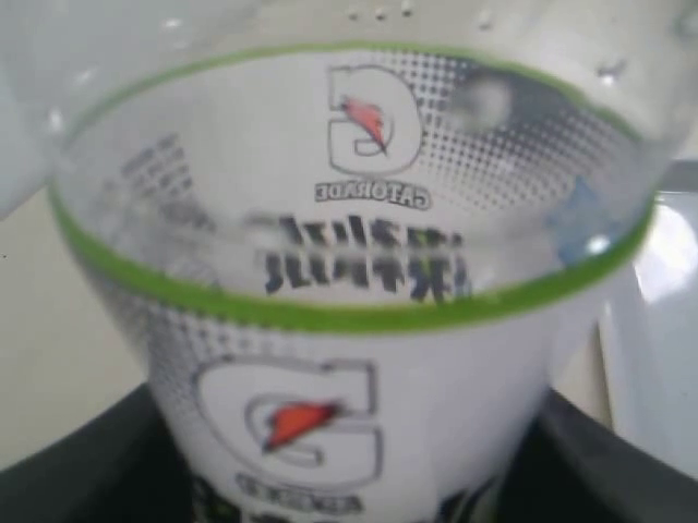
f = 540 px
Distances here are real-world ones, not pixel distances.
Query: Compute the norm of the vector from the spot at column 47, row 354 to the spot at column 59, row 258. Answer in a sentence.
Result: The distance separating the spot at column 47, row 354 and the spot at column 59, row 258 is roughly 69 millimeters.
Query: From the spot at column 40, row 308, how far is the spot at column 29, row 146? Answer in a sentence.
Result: Going straight from the spot at column 40, row 308 to the spot at column 29, row 146 covers 139 millimeters.
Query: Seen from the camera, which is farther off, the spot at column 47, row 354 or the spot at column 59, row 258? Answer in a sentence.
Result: Of the spot at column 47, row 354 and the spot at column 59, row 258, the one farther from the camera is the spot at column 59, row 258.
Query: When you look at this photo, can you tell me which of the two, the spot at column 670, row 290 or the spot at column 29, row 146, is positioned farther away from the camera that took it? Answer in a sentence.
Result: Comparing how far the spot at column 670, row 290 and the spot at column 29, row 146 are from the camera, the farther is the spot at column 29, row 146.
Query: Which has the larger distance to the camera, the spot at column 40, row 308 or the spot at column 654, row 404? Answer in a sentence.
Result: For the spot at column 40, row 308 versus the spot at column 654, row 404, the deeper object is the spot at column 40, row 308.
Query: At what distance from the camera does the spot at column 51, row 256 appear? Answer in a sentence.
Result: The estimated depth of the spot at column 51, row 256 from the camera is 290 millimeters.
